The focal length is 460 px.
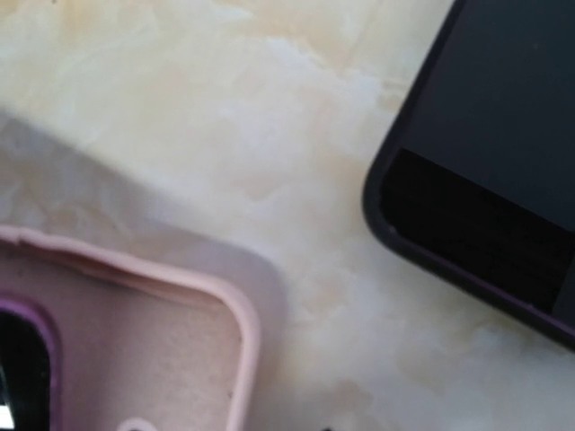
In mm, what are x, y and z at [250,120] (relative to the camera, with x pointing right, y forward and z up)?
(-8, 113, 24)

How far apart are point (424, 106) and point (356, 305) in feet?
0.159

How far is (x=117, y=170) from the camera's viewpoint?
0.115 metres

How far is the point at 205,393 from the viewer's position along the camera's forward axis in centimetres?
10.4

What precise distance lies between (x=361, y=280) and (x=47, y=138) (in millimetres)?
92

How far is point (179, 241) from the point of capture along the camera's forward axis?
0.111 meters

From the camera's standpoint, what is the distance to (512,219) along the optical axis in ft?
0.312

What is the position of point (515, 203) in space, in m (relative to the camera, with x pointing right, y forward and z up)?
(0.052, 0.096, 0.003)

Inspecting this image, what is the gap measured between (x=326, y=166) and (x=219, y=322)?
0.045m

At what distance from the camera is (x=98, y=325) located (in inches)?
4.25

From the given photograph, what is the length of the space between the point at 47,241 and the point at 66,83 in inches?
1.76

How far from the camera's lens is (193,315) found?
10.6 cm

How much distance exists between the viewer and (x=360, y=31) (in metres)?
0.114

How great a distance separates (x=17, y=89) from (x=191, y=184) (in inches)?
2.49

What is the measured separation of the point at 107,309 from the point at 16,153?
0.052 m

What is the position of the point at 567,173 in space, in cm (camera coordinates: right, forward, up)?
(6.5, 9.5, 1.0)

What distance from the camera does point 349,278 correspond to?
106 millimetres

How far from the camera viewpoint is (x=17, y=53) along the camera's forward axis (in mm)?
123
